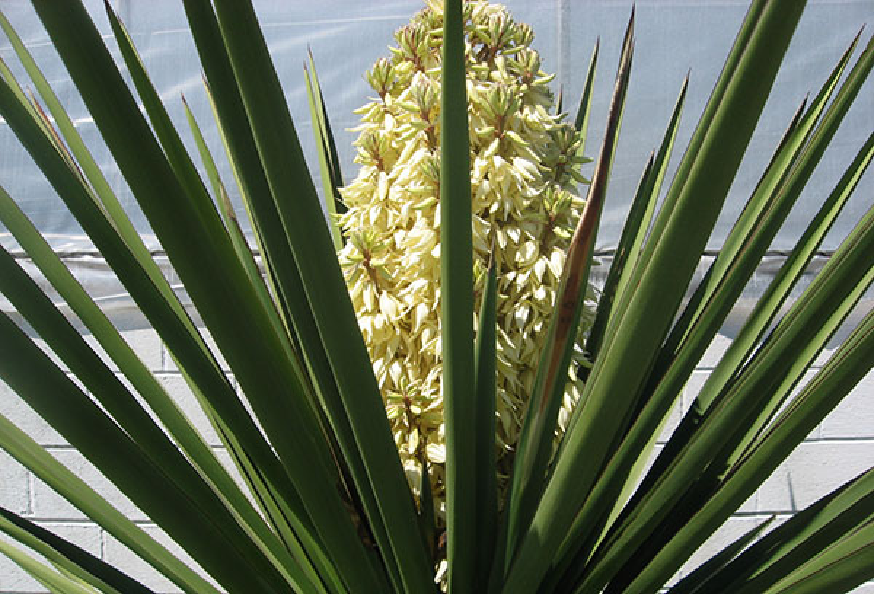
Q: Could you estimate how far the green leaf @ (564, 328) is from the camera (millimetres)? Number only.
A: 1381
